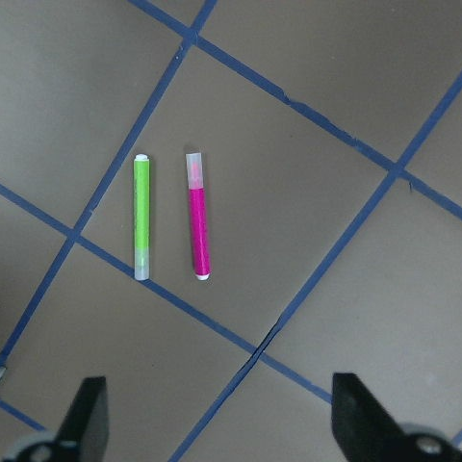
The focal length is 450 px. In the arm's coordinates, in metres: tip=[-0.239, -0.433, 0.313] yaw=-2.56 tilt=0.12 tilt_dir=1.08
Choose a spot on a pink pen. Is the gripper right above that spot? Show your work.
Pink pen: at (194, 159)
Spot straight below the gripper: (229, 234)
Error right in the picture ≈ -0.034 m
Error up in the picture ≈ 0.079 m
Picture right, in the arm's axes = (cos(yaw), sin(yaw)) = (cos(-2.56), sin(-2.56)) = (-0.836, -0.549)
Picture up, in the arm's axes = (-sin(yaw), cos(yaw)) = (0.549, -0.836)
Move = error right * picture right + error up * picture up = -0.034 * (-0.836, -0.549) + 0.079 * (0.549, -0.836) = (0.072, -0.047) m
New position = tip + move = (-0.239, -0.433) + (0.072, -0.047) = (-0.167, -0.480) m
Distance to move = sqrt(0.072^2 + (-0.047)^2) = 0.086 m
Lined up (within 0.02 m)? 0.086 >= 0.02, so no
